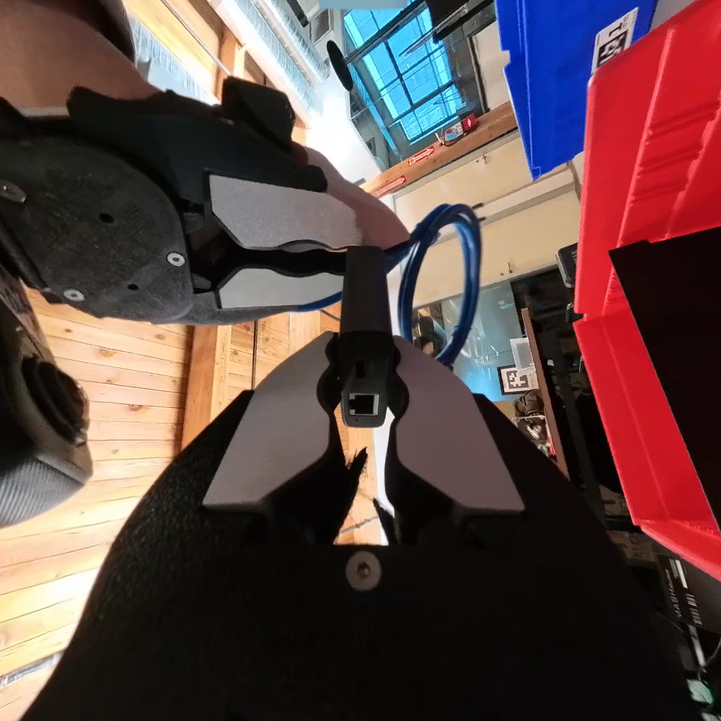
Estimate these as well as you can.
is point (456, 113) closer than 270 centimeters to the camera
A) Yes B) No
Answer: B
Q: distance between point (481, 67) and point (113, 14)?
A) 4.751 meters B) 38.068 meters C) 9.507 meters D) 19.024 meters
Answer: A
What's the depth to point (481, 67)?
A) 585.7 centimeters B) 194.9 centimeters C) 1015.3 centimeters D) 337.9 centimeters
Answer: D
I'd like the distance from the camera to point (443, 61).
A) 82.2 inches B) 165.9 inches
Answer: B
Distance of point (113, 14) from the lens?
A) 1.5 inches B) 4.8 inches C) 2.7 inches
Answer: B
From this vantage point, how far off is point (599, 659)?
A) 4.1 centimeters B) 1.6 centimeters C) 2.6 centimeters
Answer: A
